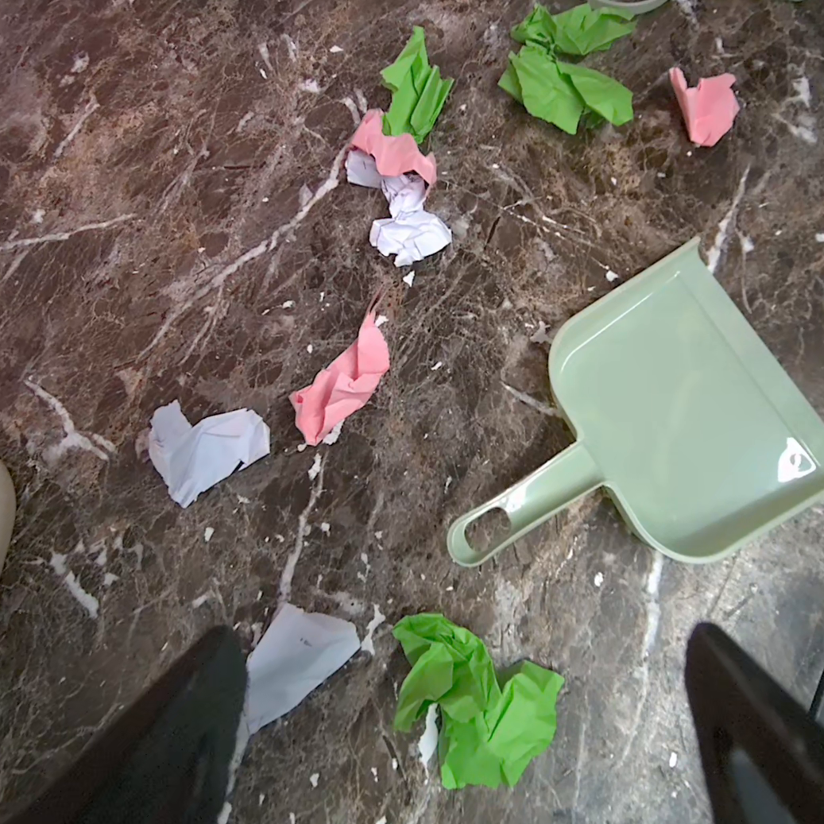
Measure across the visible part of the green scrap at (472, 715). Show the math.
True span ≈ 6.5 cm
Edges: (403, 681), (542, 751)
Span in pixels = sqrt((542 - 403)^2 + (751 - 681)^2) = 156 px
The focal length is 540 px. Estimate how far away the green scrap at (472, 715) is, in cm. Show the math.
Depth = focal length * true span / span in pixels = 540 * 6.5 / 156 = 22.5 cm
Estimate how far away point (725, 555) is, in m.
0.248
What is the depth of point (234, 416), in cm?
27.3
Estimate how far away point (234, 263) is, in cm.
31.2
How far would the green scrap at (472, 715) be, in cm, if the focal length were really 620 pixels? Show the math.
Depth = focal length * true span / span in pixels = 620 * 6.5 / 156 = 25.8 cm
